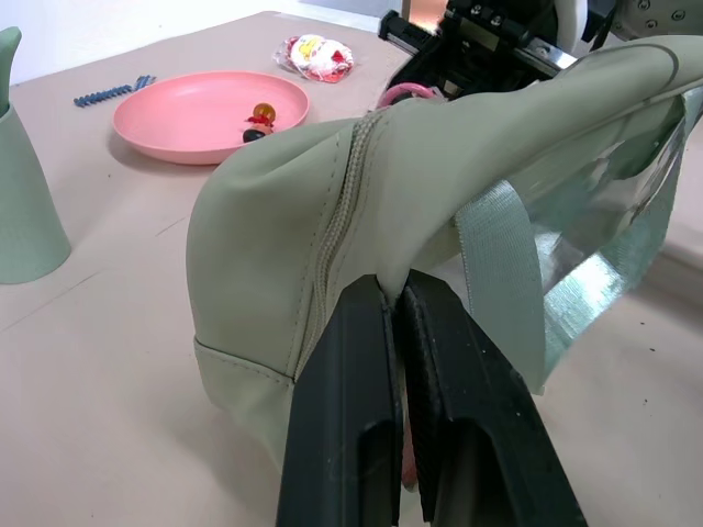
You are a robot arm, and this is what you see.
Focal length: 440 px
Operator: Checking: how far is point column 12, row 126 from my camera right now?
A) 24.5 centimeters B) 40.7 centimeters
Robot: A
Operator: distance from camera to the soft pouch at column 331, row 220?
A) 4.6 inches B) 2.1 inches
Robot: A
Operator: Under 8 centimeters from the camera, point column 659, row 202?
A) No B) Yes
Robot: A
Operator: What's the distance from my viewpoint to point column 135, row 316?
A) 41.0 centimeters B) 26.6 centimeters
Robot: B
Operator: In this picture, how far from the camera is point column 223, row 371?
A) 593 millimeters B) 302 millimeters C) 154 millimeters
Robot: C
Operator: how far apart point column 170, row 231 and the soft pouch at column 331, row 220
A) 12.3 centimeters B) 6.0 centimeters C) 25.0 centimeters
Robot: C
